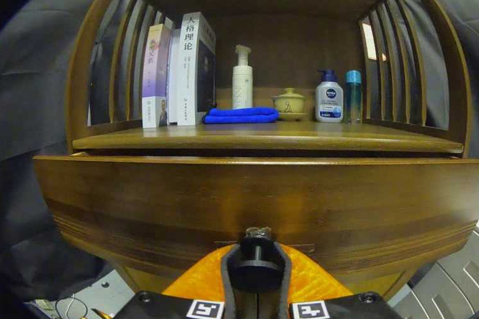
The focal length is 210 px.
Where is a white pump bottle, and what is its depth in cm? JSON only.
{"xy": [242, 80], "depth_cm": 40.5}
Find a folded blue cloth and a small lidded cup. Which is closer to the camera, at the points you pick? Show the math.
Folded blue cloth: pixel (241, 113), depth ≈ 37.2 cm
Small lidded cup: pixel (289, 104), depth ≈ 42.5 cm
Compare the depths: 37.2 < 42.5
Closer: folded blue cloth
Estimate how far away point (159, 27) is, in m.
0.276
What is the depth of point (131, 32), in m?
0.276
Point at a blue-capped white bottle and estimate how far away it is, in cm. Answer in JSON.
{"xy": [329, 98], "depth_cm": 41.9}
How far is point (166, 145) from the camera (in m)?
0.184
